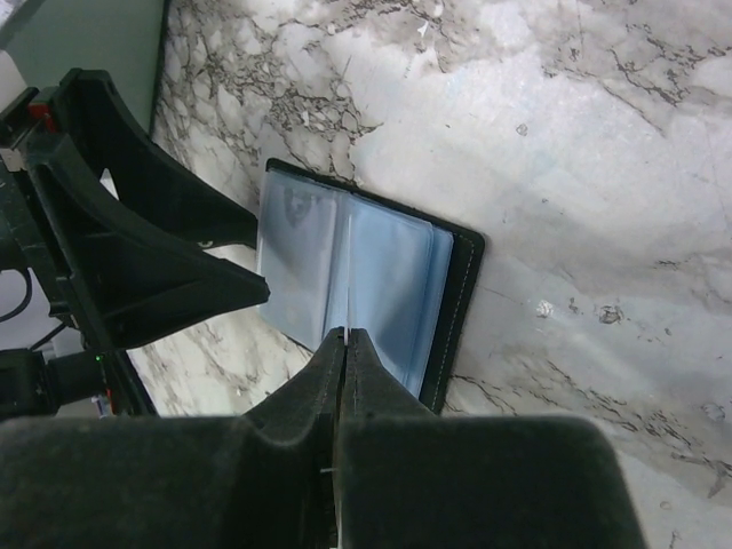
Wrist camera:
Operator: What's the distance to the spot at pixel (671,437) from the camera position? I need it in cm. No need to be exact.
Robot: 15 cm
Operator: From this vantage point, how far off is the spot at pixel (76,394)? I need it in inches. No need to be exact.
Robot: 22 in
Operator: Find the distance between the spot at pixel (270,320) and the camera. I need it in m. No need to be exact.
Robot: 0.29 m
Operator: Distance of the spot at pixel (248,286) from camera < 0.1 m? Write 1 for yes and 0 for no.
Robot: 0
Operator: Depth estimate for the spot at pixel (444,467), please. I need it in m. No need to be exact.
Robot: 0.03 m
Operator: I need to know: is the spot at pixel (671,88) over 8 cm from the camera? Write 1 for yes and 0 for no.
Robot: 1
